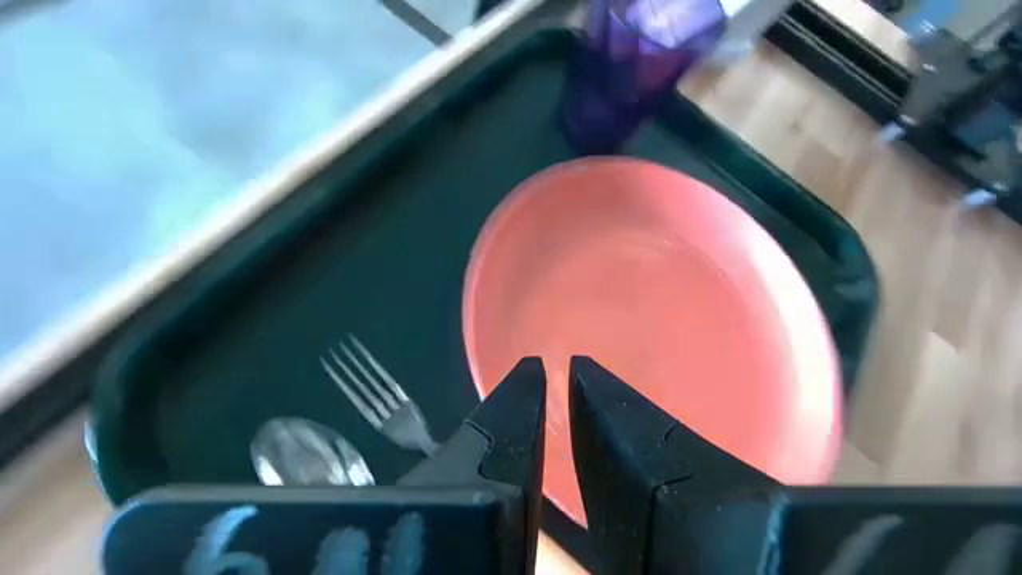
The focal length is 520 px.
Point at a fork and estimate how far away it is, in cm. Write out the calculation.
Position in the image: (380, 400)
Edges: (364, 415), (399, 385)
Apparent size = √((399 - 364)² + (415 - 385)²) = 46 px
Real size ≈ 2.5 cm
Distance from the camera = focal length × real size / apparent size = 520 × 2.5 / 46 = 28.3 cm
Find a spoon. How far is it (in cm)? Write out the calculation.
Position in the image: (304, 456)
Edges: (251, 450), (358, 452)
Apparent size = √((358 - 251)² + (452 - 450)²) = 107 px
Real size ≈ 5.0 cm
Distance from the camera = focal length × real size / apparent size = 520 × 5.0 / 107 = 24.3 cm
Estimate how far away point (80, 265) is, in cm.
107.8
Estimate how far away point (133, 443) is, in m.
0.240
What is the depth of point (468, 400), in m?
0.302
